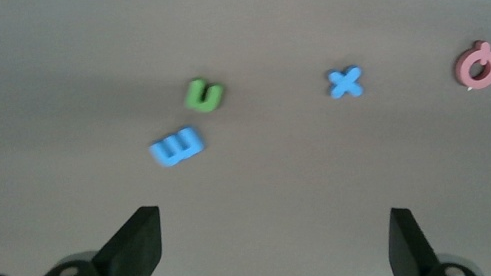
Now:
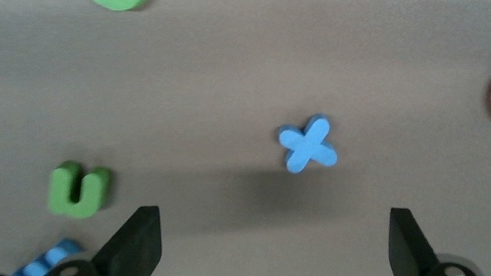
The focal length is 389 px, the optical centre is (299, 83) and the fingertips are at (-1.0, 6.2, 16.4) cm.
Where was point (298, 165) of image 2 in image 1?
[338, 94]
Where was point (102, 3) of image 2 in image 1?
out of view
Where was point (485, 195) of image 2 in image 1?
[445, 126]
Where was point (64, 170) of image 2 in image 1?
[198, 82]
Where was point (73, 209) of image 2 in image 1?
[199, 106]
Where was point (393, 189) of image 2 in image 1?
[391, 116]
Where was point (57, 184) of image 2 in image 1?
[192, 90]
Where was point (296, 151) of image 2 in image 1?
[338, 85]
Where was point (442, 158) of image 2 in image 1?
[422, 100]
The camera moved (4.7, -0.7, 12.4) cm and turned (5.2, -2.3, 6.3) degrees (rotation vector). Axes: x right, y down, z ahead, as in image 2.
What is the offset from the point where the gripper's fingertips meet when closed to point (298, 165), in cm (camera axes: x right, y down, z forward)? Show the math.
In image 1: (338, 94)
Lens distortion: small
Without the rotation = (338, 94) rotated by (-5.2, 2.3, -6.3) degrees = (357, 124)
Parallax in x = 357 - 298 = 59 px
Pixels from centre = 357 - 299 = 58 px
Depth = (focal length * move right - pixels from centre * move ahead) / parallax = (389 * 4.7 - 58 * 12.4) / 59 = (1828.3 - 719.2) / 59 = 1109.1 / 59 = 18.8 cm
Right of the camera = (x - centre x) * depth / focal length = (298 - 299) * 18.8 / 389 = 0.0 cm
Down from the camera = (y - centre y) * depth / focal length = (165 - 83) * 18.8 / 389 = 4.0 cm
Offset = (right, down, depth) - fingertips = (0.0, 4.0, 18.8) - (-1.0, 6.2, 16.4) = (1.0, -2.2, 2.4) cm
Is that point where the fingertips would close? no
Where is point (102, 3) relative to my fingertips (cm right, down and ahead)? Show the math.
In image 1: out of view, so can't triangulate
Depth by eye ~ 16.3 cm
Right of the camera = (x - centre x) * depth / focal length = (102 - 299) * 16.3 / 389 = -8.3 cm
Down from the camera = (y - centre y) * depth / focal length = (3 - 83) * 16.3 / 389 = -3.4 cm
Offset = (right, down, depth) - fingertips = (-8.3, -3.4, 16.3) - (-1.0, 6.2, 16.4) = (-7.3, -9.6, -0.1) cm
Is that point where the fingertips would close? no
